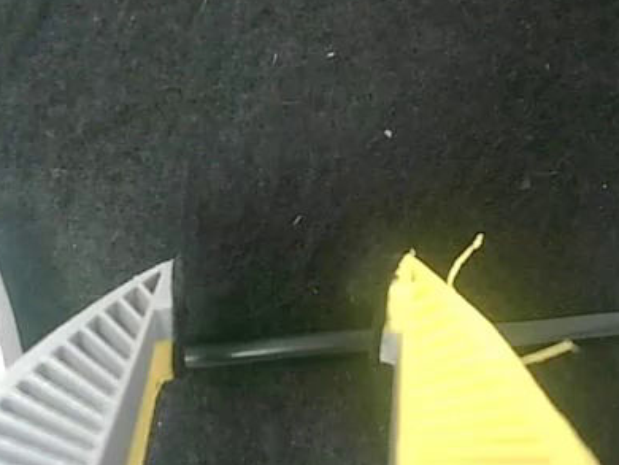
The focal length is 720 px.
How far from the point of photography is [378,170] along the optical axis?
142 mm

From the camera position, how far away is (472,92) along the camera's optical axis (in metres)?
0.144

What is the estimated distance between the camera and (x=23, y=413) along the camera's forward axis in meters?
0.090

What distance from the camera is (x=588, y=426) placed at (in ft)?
0.502

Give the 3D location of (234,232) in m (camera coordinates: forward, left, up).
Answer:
(0.139, 0.015, 0.000)

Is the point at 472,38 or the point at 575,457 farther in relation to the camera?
the point at 472,38

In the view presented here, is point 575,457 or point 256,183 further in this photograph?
point 256,183

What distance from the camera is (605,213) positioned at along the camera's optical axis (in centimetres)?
15.0

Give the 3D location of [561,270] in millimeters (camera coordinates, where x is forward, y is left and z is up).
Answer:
(149, -50, -7)

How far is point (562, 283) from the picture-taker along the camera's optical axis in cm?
15.0

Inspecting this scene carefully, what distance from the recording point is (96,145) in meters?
0.134

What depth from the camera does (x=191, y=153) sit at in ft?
0.449

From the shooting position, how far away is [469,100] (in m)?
0.144

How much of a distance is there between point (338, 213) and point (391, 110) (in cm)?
2.3

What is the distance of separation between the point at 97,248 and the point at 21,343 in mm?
23

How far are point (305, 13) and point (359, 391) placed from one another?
0.074m

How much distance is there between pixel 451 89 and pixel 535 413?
0.225 ft

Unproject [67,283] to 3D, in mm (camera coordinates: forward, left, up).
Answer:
(135, 46, -10)

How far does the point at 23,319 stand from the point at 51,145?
0.110ft

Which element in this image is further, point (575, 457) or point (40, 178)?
point (40, 178)

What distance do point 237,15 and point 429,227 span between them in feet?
0.183
